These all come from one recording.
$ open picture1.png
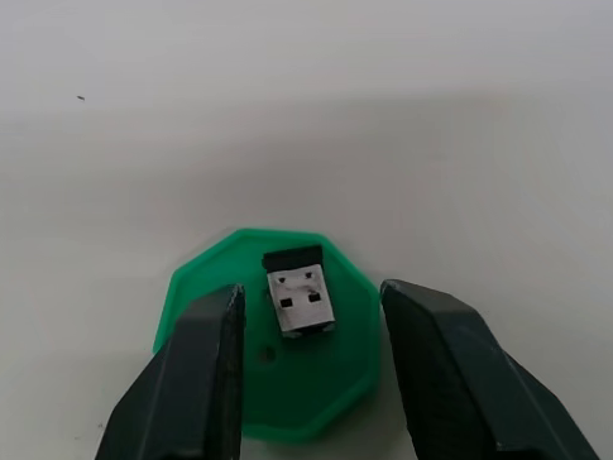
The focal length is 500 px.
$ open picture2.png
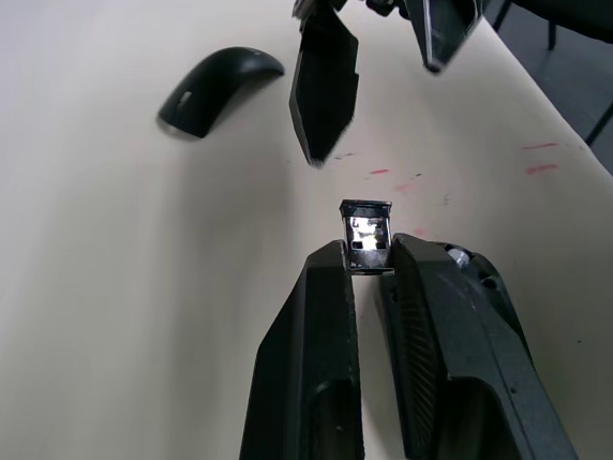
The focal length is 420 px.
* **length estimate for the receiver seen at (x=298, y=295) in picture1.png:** 20 millimetres.
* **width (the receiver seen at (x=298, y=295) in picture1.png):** 12 millimetres.
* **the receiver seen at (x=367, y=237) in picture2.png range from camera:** 104 millimetres.
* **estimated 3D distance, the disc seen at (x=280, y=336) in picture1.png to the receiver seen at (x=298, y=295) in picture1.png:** 10 millimetres.
